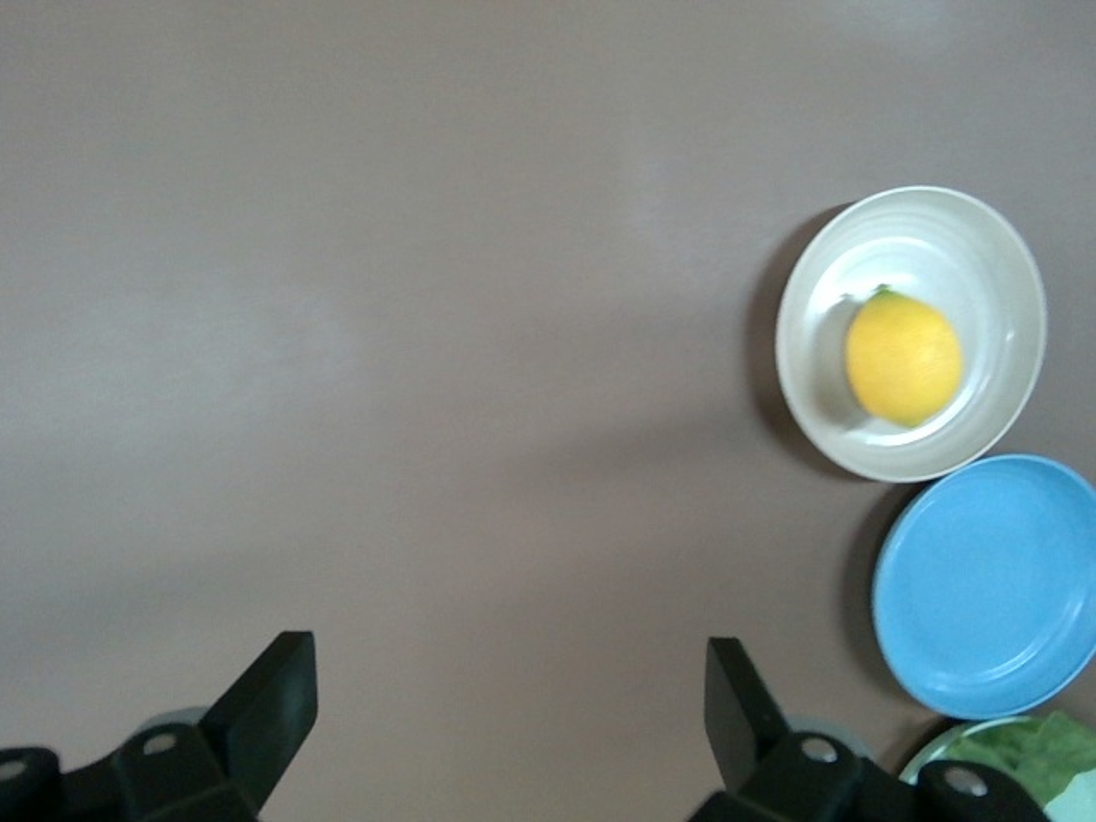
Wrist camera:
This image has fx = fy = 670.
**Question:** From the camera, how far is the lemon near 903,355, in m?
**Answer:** 0.409 meters

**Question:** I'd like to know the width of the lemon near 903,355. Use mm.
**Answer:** 73 millimeters

